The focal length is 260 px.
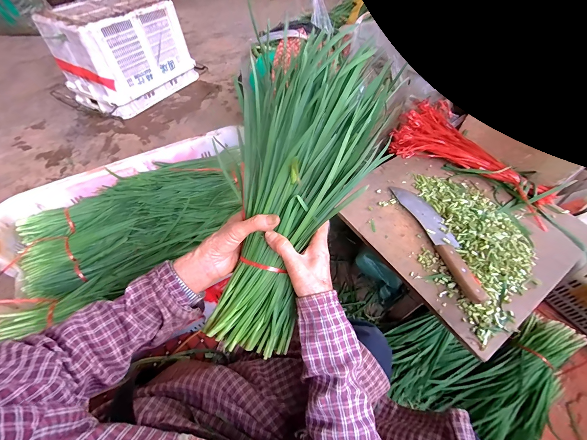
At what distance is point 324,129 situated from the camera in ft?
1.065

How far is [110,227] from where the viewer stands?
643 mm

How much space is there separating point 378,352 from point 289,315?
0.538 feet

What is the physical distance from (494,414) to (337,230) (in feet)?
2.093

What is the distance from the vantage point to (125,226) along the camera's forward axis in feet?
2.097

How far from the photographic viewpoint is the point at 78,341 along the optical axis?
0.284 meters

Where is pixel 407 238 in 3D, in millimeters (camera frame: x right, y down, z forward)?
(244, 40, 552)

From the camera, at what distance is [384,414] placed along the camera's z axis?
48.1 cm

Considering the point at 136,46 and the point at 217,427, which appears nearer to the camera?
the point at 217,427

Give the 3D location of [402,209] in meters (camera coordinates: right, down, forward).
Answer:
(0.252, -0.024, 0.595)

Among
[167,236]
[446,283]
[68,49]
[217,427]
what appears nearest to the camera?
[217,427]

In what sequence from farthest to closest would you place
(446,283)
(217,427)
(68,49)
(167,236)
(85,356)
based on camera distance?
1. (68,49)
2. (167,236)
3. (446,283)
4. (217,427)
5. (85,356)

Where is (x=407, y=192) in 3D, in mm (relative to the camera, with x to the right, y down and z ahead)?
(276, -67, 624)

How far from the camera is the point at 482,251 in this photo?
0.509 m

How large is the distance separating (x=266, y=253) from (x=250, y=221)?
48 mm

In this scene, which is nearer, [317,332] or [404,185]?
[317,332]

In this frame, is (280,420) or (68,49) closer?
(280,420)

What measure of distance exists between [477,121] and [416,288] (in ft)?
1.641

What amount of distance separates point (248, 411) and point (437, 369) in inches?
21.43

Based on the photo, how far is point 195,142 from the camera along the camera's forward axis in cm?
79.6

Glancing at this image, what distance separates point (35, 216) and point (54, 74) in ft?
5.830

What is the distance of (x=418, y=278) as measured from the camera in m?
0.500

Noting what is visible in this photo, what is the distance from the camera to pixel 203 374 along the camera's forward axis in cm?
38.0
